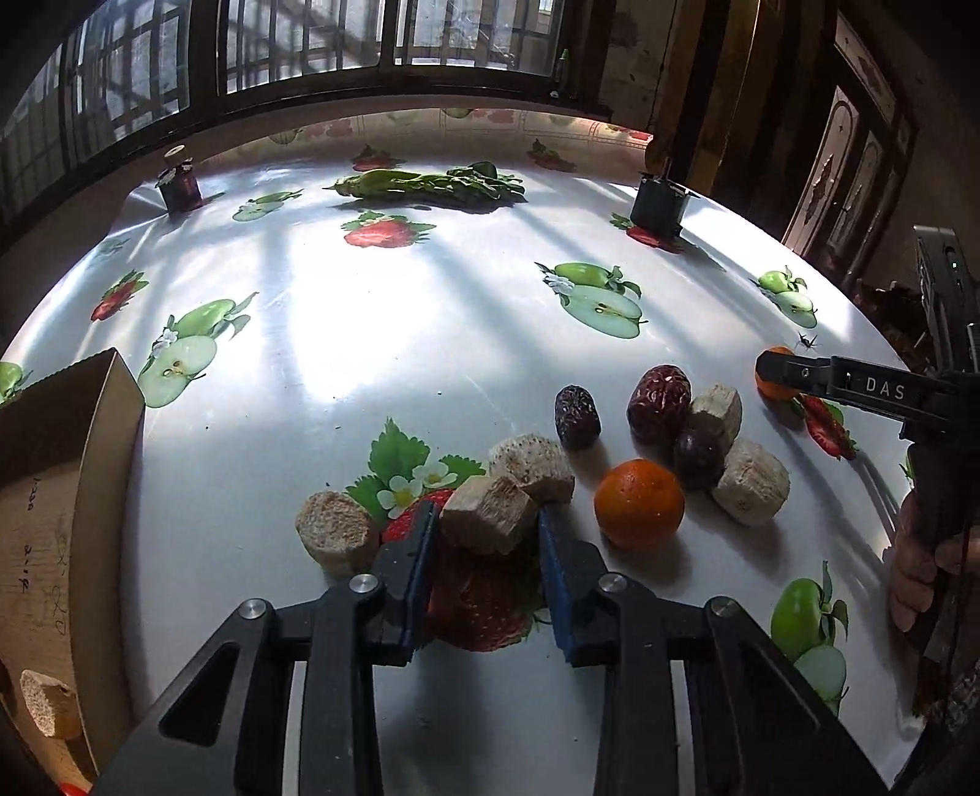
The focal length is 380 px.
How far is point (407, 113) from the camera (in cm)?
41.4
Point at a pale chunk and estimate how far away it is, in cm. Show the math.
Location: (488, 515)
Endpoints: (458, 488), (516, 546)
Apparent span = √((516 - 458)² + (546 - 488)²) = 82 px
Actual span ≈ 2.5 cm
Depth = focal length · actual span / apparent span = 380 · 2.5 / 82 = 11.6 cm
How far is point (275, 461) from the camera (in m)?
0.133
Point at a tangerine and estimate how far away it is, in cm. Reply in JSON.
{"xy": [637, 501], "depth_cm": 11.4}
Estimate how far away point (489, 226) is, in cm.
28.9
